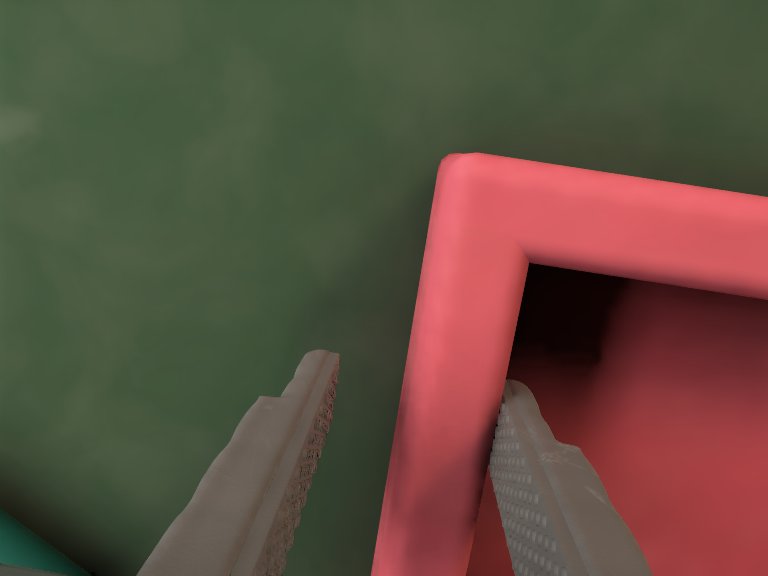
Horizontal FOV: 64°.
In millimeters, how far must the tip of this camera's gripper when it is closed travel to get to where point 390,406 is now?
40

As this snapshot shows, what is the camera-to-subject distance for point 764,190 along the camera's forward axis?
8.65 inches

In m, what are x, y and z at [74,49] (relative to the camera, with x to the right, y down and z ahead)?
(-0.110, -0.085, 0.221)

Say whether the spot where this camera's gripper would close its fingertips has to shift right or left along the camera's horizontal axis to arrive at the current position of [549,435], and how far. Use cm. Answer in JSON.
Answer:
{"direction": "right", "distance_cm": 3.4}

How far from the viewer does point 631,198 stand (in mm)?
164

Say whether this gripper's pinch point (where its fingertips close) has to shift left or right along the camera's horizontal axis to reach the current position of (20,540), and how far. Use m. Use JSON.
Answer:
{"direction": "left", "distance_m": 0.149}

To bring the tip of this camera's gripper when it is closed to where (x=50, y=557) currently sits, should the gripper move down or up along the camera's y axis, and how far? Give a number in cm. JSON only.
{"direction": "down", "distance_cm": 6.8}

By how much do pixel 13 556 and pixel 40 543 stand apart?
0.047ft

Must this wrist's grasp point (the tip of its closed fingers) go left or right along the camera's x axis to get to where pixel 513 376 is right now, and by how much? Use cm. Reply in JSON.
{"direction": "right", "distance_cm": 3.8}

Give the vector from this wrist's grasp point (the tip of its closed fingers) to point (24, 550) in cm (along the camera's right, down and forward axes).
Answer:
(-14.6, 6.3, 3.1)

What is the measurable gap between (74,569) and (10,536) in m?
0.03

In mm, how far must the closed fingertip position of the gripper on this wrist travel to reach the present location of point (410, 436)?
23

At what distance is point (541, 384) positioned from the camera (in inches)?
8.88

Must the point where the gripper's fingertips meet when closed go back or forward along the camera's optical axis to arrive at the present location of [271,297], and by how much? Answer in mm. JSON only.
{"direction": "forward", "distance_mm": 31}

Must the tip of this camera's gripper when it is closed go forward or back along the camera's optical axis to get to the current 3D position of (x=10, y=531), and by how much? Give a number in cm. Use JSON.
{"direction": "forward", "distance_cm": 3.4}

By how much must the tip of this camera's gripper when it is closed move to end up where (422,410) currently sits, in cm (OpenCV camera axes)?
(0.2, -0.1, -2.5)

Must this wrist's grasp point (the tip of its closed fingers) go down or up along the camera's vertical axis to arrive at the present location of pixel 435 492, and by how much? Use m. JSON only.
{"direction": "down", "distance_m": 0.024}

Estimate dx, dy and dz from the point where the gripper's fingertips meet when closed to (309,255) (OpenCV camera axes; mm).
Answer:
(-37, -49, 27)

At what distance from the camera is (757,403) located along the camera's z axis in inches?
8.79
